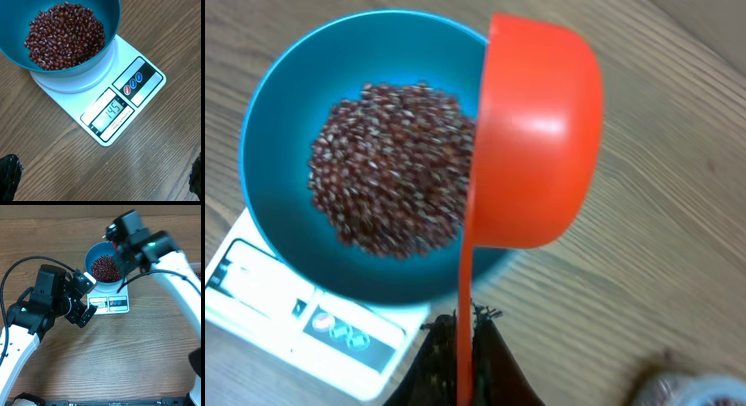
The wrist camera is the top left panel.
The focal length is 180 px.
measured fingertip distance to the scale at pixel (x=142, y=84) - 211 mm
